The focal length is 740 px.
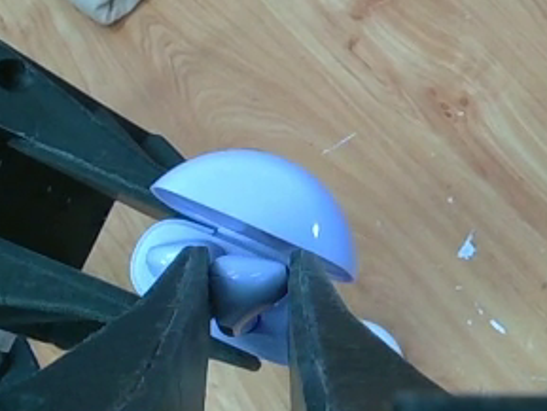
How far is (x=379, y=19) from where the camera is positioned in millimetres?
442

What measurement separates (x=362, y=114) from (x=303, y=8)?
0.087m

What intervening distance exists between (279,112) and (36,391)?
367 mm

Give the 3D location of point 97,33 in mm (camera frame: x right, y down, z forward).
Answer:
(-120, -118, 499)

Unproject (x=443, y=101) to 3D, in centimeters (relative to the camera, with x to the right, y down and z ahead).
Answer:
(9.6, -5.9, 41.1)

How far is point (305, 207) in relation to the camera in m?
0.152

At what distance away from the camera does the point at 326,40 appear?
1.465 feet

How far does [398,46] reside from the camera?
0.432 meters

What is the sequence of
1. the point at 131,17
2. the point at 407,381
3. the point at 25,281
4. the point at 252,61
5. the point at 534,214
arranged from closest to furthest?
the point at 407,381 < the point at 25,281 < the point at 534,214 < the point at 252,61 < the point at 131,17

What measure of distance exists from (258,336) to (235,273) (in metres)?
0.017

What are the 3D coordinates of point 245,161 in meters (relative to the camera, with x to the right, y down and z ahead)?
(-0.006, -0.009, 0.154)

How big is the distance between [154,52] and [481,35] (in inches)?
8.16

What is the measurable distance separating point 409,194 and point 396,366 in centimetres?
31.5

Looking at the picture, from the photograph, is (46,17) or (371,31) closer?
(371,31)

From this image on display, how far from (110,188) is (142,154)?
11mm

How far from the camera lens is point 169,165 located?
0.214m

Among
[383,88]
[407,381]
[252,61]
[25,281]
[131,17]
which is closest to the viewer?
[407,381]

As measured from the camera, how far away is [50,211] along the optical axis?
0.712 feet

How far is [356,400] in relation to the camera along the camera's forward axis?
0.252 ft

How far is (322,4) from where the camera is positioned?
18.00 inches

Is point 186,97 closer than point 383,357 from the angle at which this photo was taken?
No

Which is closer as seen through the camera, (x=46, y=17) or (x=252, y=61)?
(x=252, y=61)

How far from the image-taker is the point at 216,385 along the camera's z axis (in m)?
0.389
